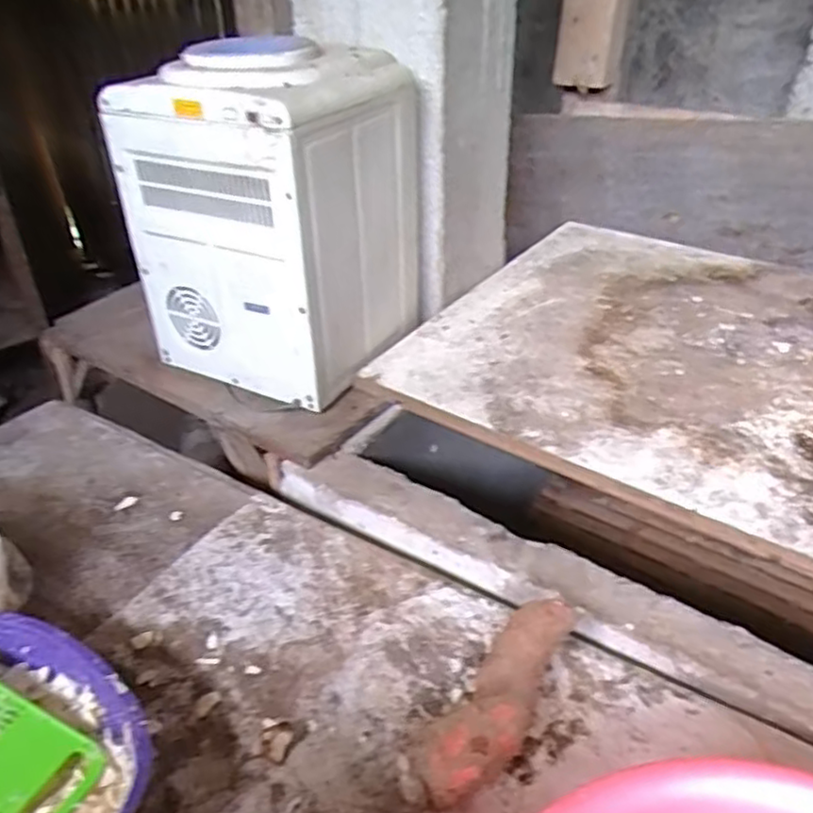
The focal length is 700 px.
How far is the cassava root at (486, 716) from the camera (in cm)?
61.0
